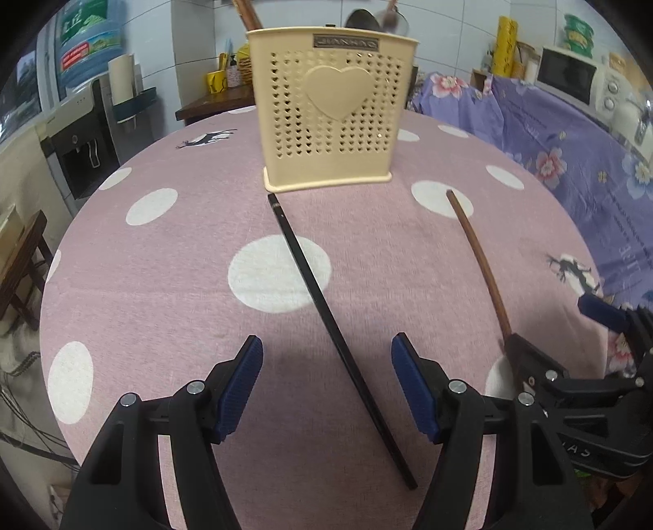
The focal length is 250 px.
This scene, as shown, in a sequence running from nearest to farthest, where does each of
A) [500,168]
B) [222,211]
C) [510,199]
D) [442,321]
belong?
[442,321], [222,211], [510,199], [500,168]

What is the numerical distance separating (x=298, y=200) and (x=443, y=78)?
81.8 cm

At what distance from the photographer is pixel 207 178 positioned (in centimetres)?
25.4

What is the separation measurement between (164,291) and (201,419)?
4.96 inches

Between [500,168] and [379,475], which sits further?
[500,168]

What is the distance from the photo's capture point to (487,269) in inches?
6.80

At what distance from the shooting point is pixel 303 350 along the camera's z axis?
132 millimetres

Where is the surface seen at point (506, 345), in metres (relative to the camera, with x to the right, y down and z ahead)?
(0.111, 0.045, 0.121)

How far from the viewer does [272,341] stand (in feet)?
0.442

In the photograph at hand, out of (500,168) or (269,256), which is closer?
(269,256)

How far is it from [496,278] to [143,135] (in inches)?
43.15

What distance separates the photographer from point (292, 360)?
128 millimetres

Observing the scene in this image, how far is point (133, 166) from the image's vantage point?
309 mm

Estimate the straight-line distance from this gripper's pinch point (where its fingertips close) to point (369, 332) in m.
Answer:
0.026

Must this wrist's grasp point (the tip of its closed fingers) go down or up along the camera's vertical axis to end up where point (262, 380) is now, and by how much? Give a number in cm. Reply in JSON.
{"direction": "down", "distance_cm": 2.1}

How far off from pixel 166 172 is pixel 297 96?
23.1cm

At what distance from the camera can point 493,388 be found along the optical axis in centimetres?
11.3

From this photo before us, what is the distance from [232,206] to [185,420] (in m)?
0.199

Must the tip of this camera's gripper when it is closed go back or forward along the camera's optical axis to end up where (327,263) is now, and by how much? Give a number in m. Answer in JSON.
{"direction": "forward", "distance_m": 0.042}

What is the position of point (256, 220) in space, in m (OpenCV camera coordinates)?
(-0.060, -0.044, 0.202)

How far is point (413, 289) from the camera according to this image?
0.524ft

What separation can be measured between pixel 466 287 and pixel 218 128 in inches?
18.94

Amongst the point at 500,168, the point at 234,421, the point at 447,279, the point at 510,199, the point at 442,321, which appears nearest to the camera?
the point at 234,421

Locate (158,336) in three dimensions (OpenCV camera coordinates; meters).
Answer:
(-0.108, 0.040, 0.131)

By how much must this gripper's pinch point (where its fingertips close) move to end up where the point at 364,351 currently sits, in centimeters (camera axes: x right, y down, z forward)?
(2.1, 0.8, 0.2)

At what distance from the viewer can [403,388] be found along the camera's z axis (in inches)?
3.70

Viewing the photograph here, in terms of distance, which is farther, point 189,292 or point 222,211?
point 222,211
